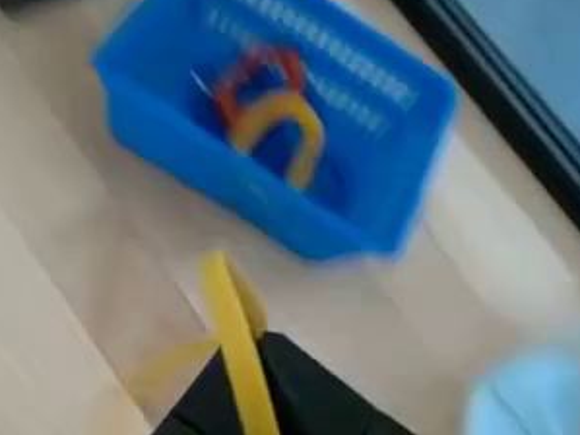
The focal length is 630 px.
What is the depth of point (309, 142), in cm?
30.5
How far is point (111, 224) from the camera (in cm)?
29.9
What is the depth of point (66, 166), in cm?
30.2
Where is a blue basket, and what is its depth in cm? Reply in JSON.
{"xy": [225, 4], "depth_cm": 33.3}
